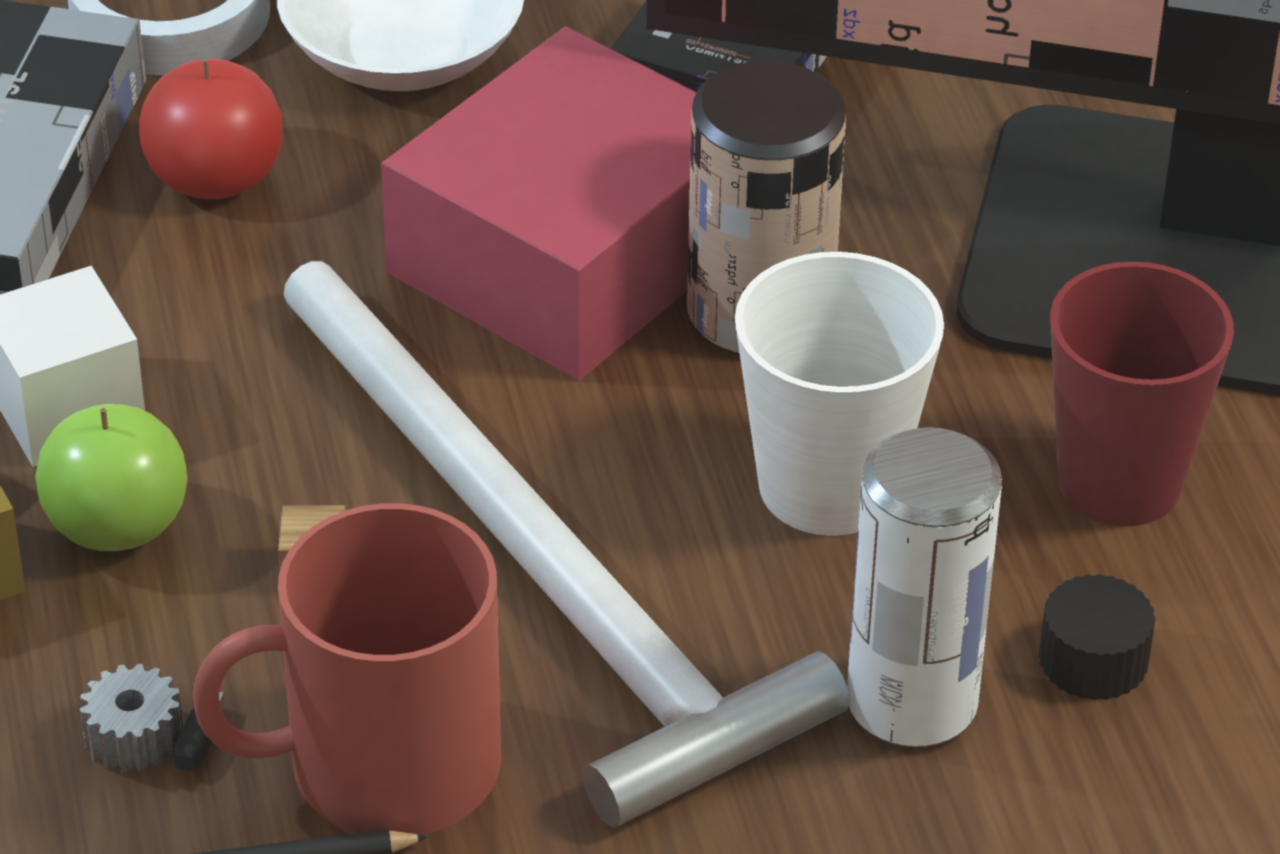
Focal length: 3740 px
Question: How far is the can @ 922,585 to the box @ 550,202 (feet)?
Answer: ~1.0 feet

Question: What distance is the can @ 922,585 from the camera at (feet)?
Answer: Around 4.7 feet.

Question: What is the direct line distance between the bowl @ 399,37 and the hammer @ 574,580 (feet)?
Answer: Estimated: 1.3 feet.

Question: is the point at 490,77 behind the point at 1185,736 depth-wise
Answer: yes

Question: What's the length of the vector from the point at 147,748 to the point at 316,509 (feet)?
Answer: Straight line: 0.4 feet.

